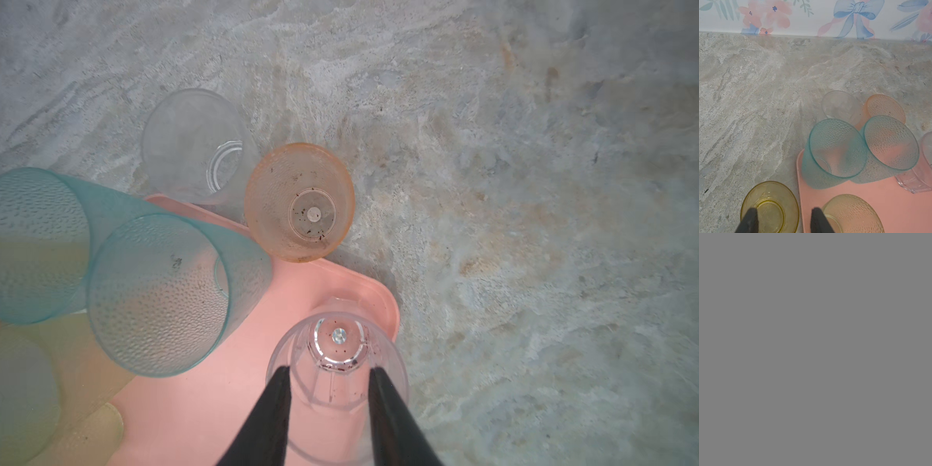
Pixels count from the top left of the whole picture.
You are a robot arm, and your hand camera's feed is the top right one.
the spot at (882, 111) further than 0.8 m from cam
Nope.

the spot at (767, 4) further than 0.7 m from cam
Nope.

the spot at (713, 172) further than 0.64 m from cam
Nope.

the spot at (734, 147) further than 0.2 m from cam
Yep.

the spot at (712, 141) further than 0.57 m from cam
Nope.

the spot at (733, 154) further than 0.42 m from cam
Nope.

